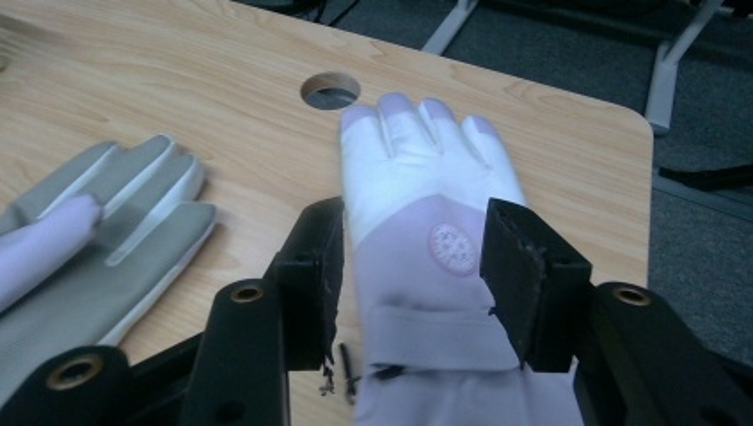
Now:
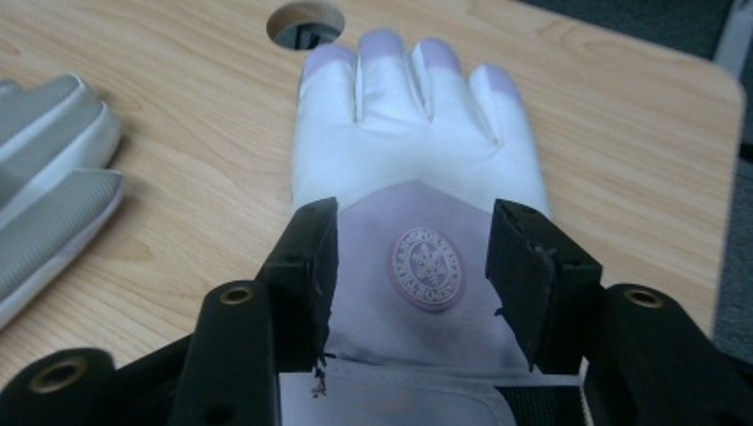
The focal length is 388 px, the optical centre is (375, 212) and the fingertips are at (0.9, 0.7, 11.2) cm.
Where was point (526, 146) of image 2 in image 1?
[508, 169]
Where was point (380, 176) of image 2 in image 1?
[412, 192]
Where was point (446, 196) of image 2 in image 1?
[458, 203]
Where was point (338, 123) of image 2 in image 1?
[378, 159]
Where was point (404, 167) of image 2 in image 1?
[428, 186]
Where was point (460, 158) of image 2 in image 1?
[465, 178]
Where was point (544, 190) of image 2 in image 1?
[524, 199]
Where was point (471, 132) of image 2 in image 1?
[470, 161]
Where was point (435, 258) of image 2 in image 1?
[457, 243]
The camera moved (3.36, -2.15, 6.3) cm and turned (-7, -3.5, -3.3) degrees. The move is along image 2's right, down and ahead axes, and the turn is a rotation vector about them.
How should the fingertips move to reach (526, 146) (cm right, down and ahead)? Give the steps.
Same point in image 1: (508, 169)
Lens distortion: small
Without the rotation = (508, 169) rotated by (7, 3.5, 3.3) degrees = (542, 127)
Disparity in y = 127 - 146 = -19 px
Pixels from centre = 127 - 212 = -85 px
Depth = (focal length * move down - pixels from centre * move ahead) / disparity = (388 * (-2.15) - (-85) * 6.3) / (-19) = (-834.2 - (-535.5)) / (-19) = -298.7 / (-19) = 15.7 cm
Right of the camera = (x - centre x) * depth / focal length = (526 - 375) * 15.7 / 388 = 6.1 cm
Down from the camera = (y - centre y) * depth / focal length = (146 - 212) * 15.7 / 388 = -2.7 cm
Offset = (right, down, depth) - fingertips = (6.1, -2.7, 15.7) - (0.9, 0.7, 11.2) = (5.2, -3.4, 4.5) cm
If I closed now, would that point be between the fingertips? no
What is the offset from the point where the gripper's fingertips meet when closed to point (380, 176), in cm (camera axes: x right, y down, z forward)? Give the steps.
Same point in image 1: (412, 192)
Lens distortion: small
Without the rotation = (412, 192) rotated by (7, 3.5, 3.3) degrees = (439, 147)
Disparity in x = 439 - 380 = 59 px
Pixels from centre = 439 - 375 = 64 px
Depth = (focal length * move right - pixels from centre * move ahead) / disparity = (388 * 3.36 - 64 * 6.3) / 59 = (1303.68 - 403.2) / 59 = 900.48 / 59 = 15.3 cm
Right of the camera = (x - centre x) * depth / focal length = (380 - 375) * 15.3 / 388 = 0.2 cm
Down from the camera = (y - centre y) * depth / focal length = (176 - 212) * 15.3 / 388 = -1.4 cm
Offset = (right, down, depth) - fingertips = (0.2, -1.4, 15.3) - (0.9, 0.7, 11.2) = (-0.7, -2.1, 4.1) cm
If I closed now, would that point be between the fingertips? no
